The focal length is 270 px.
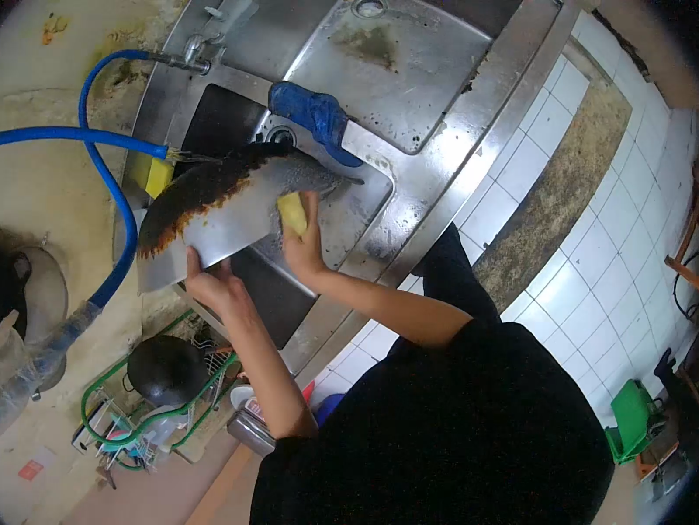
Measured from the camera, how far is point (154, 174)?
21.28 inches

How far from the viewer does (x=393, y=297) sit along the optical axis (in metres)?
0.36

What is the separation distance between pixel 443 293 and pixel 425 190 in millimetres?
252

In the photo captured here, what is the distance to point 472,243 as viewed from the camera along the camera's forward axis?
121.4 cm

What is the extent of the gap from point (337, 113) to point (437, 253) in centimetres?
40.1

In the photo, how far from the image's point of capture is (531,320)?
1221mm

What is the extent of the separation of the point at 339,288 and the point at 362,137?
26.3 cm

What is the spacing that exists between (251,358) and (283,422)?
114 mm

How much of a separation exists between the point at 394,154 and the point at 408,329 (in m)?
0.29

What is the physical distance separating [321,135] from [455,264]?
0.40 meters

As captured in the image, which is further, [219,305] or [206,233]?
[206,233]

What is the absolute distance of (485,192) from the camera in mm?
1111

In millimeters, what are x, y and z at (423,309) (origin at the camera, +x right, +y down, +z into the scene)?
(100, 62, 346)

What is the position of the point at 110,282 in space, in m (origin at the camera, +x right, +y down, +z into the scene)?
(-0.254, 0.019, 0.202)

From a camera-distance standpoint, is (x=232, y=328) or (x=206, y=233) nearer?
(x=232, y=328)

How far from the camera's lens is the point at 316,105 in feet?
1.38

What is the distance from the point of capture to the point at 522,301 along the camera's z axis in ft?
4.02

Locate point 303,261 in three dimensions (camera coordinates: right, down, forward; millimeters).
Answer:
(-64, -1, 374)

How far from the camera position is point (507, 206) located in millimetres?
1116

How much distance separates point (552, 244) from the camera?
3.545 feet
